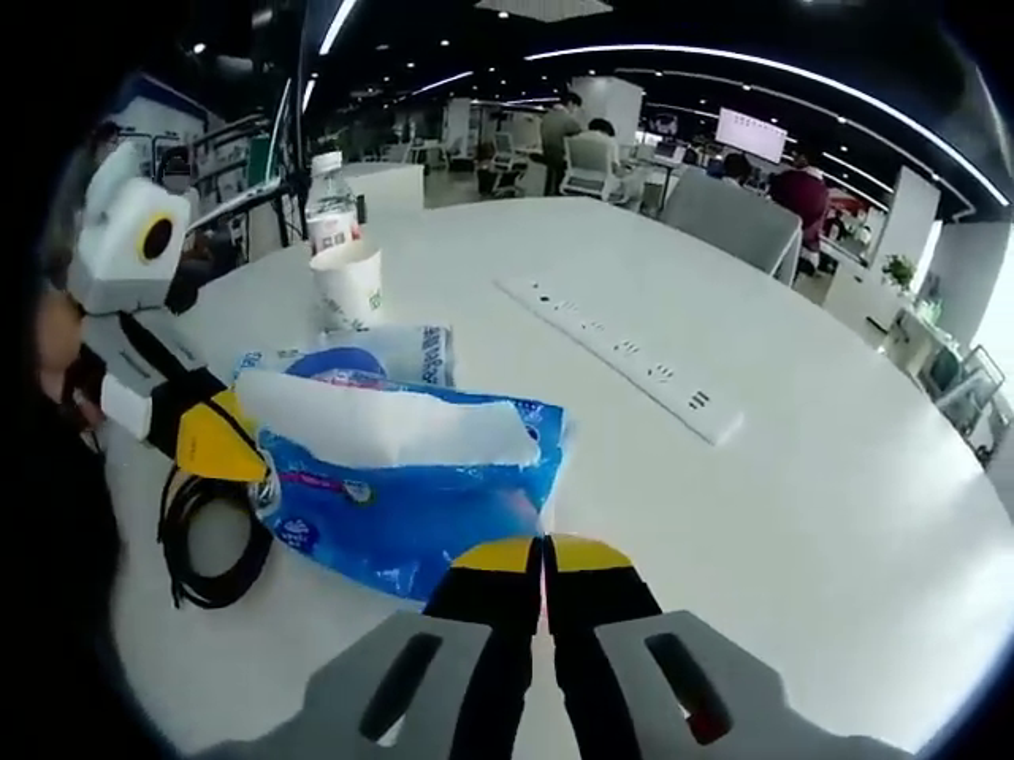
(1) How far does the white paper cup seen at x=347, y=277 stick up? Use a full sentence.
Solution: As it sits, the white paper cup seen at x=347, y=277 is 8.4cm tall.
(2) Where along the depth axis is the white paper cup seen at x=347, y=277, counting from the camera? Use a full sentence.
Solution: From where the picture was taken, the white paper cup seen at x=347, y=277 is about 24.0cm away.
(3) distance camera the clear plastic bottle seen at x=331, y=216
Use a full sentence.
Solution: The depth of the clear plastic bottle seen at x=331, y=216 is 25.6cm.
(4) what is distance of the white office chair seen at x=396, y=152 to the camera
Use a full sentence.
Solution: From the lens, the white office chair seen at x=396, y=152 is about 242.3cm away.
